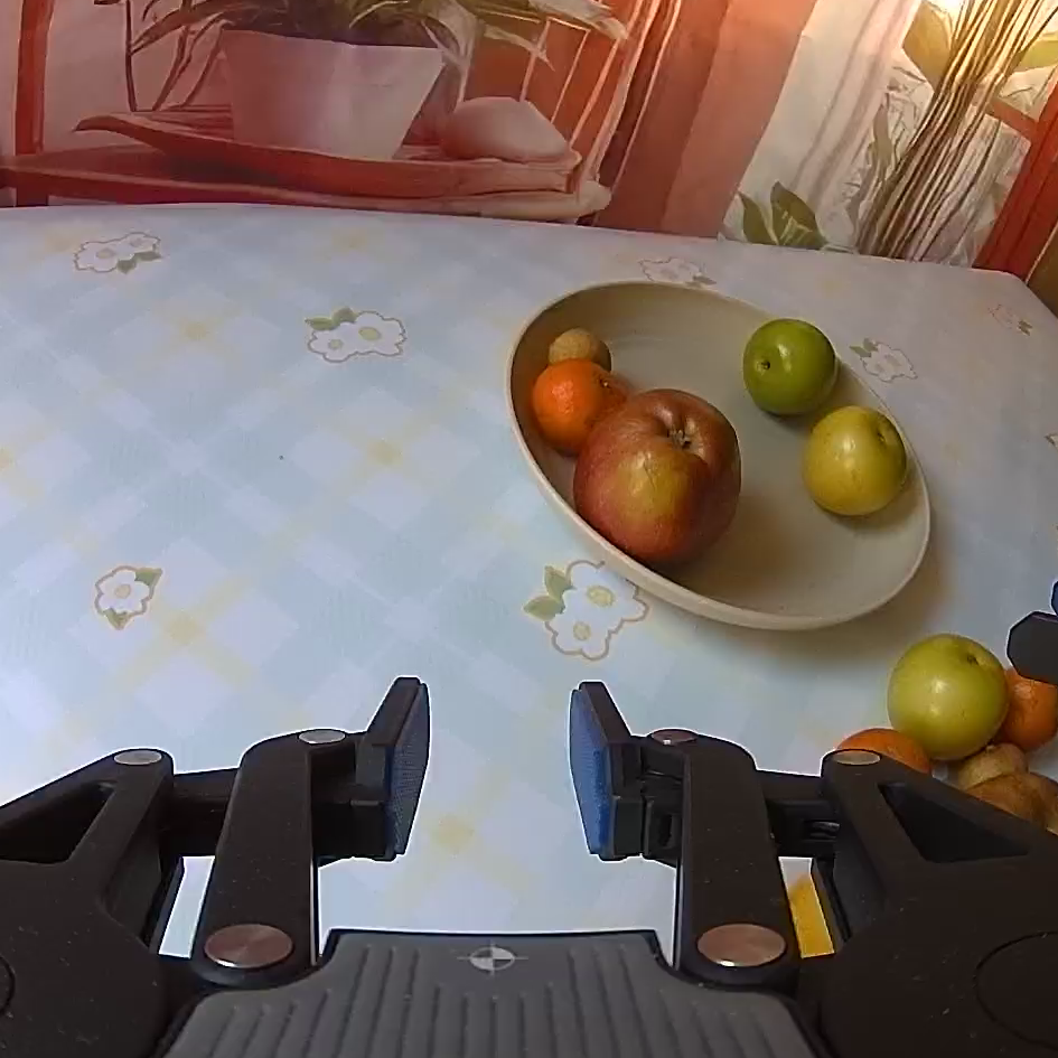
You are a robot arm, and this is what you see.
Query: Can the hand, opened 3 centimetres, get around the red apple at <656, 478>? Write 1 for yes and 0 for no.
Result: 0
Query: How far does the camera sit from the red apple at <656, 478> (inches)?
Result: Roughly 10.6 inches.
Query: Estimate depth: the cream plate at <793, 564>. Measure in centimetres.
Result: Somewhere near 32.6 centimetres.
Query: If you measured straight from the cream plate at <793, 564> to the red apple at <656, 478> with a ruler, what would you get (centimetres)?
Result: About 9.6 centimetres.
